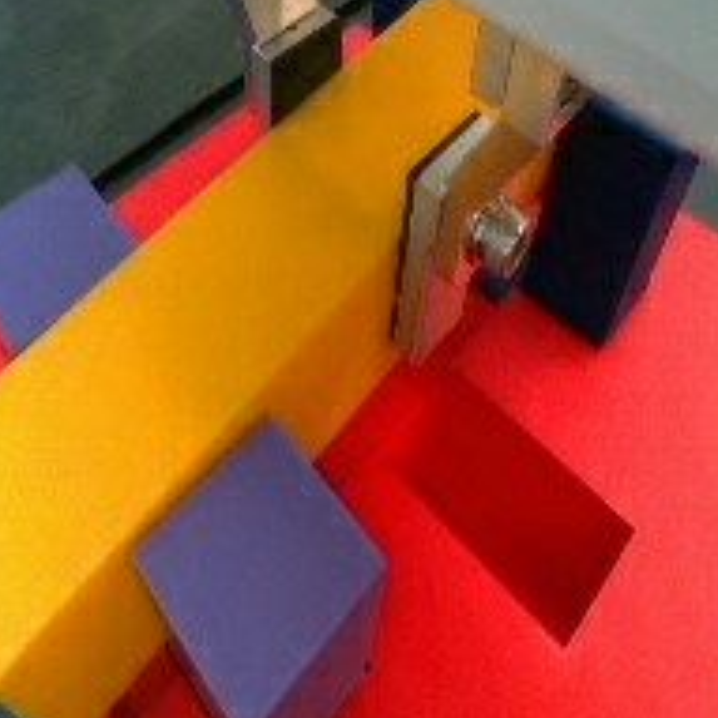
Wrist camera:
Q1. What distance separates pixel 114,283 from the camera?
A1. About 10.9 cm from the camera.

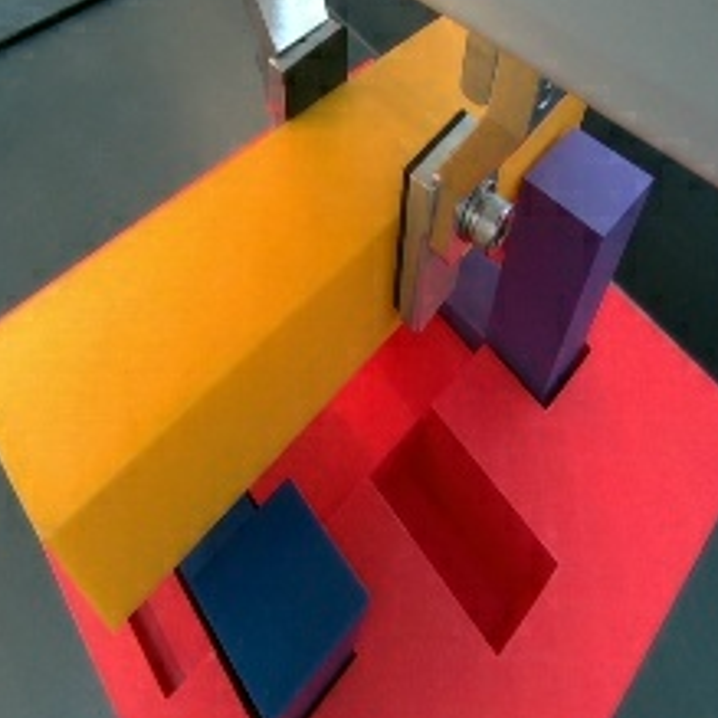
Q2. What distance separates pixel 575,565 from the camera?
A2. About 18.2 cm from the camera.

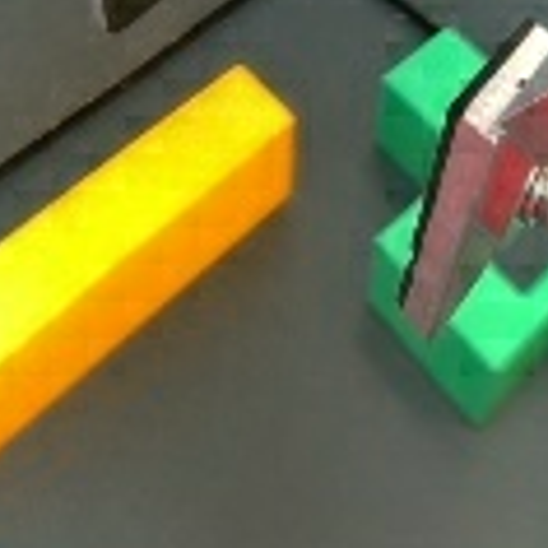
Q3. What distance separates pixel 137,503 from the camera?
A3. About 26.8 cm from the camera.

